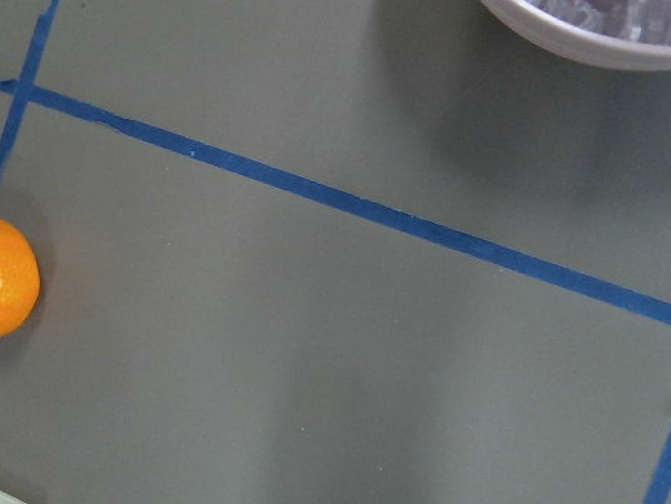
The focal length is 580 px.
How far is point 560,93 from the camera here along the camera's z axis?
0.955 ft

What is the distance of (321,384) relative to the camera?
31.3 cm

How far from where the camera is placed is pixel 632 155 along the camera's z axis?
0.934ft

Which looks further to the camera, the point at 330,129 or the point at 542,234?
the point at 330,129

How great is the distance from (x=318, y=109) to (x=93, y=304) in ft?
0.56

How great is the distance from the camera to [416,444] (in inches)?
11.94

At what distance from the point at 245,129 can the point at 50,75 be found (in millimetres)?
123

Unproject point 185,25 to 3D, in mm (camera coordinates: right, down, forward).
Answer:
(-84, -126, 327)

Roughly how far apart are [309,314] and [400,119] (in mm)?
115

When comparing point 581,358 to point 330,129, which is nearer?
point 581,358

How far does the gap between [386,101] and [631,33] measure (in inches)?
4.68

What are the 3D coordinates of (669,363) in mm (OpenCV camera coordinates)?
(166, 55, 281)

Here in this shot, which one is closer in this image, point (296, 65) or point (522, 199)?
point (522, 199)

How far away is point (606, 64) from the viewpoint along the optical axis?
0.741 ft

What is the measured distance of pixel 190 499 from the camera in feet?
1.07

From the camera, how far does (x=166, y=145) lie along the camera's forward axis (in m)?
0.33

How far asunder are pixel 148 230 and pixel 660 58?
0.26 metres

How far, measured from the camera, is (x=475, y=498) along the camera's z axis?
298mm

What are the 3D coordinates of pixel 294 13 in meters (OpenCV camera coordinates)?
(-0.022, -0.129, 0.316)

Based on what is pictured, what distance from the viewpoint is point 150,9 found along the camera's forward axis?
331 mm

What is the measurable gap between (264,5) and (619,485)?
0.31 m
